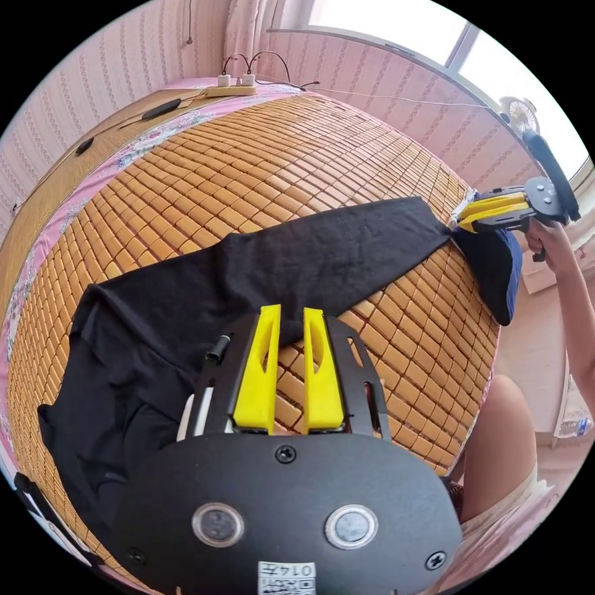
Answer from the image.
**Question:** Which lies at the greater depth: the point at (308, 162) or the point at (196, 198)?
**Answer:** point at (308, 162)

**Question:** In the actual world, the point at (212, 232) is how far from the point at (196, 198) in centimeters?
**Answer:** 8.0

**Question:** Next: the point at (398, 202) or the point at (212, 232), which is closer to the camera?
**Answer:** point at (212, 232)

**Question:** Along the viewing direction, how far away is the point at (271, 164) in centimeters?
**Answer:** 28.7

**Question:** Along the viewing direction, how far away is the point at (434, 271) in centimeters?
**Answer:** 26.2

**Question:** Depth reading at the point at (287, 267) in centimeters?
**Answer:** 21.9

**Question:** What's the straight distance from the point at (287, 267) over to the point at (434, 271) in centimeters?
**Answer:** 24.0

**Question:** What is the Euclidean distance between the point at (308, 162) and the point at (398, 202) in centimeters?
**Answer:** 18.1

